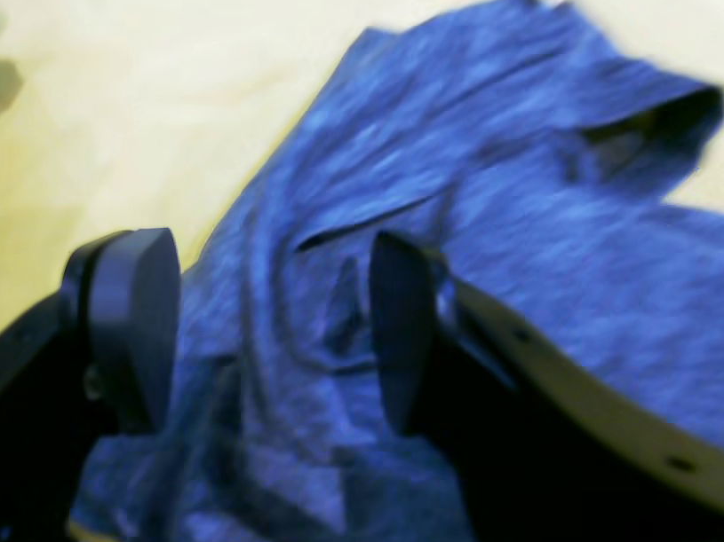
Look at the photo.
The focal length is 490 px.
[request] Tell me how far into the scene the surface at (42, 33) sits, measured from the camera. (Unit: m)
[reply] Somewhere near 0.160 m.
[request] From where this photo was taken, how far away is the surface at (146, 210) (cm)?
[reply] Roughly 15.8 cm from the viewpoint.
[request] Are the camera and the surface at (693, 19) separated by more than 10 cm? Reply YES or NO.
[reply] YES
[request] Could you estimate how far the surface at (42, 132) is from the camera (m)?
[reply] About 0.157 m from the camera.
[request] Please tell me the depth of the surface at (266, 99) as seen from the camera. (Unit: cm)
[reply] Looks like 16.3 cm.
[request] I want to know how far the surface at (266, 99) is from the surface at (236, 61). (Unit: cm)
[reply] It's about 1.7 cm.
